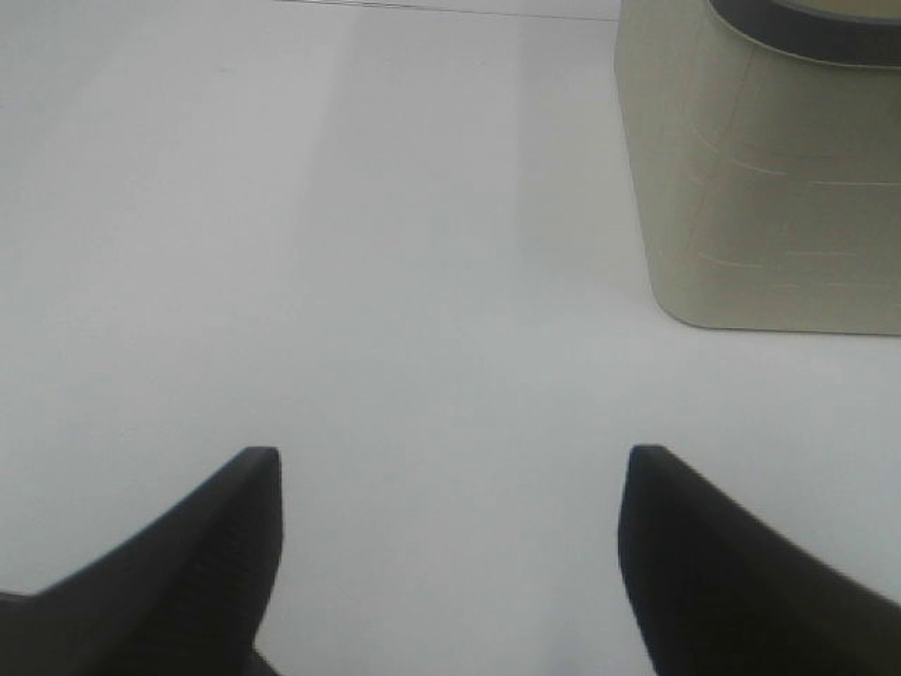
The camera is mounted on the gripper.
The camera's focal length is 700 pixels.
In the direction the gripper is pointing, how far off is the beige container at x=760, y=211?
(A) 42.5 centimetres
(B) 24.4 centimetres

B

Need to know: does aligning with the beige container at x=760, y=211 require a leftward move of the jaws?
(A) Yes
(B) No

B

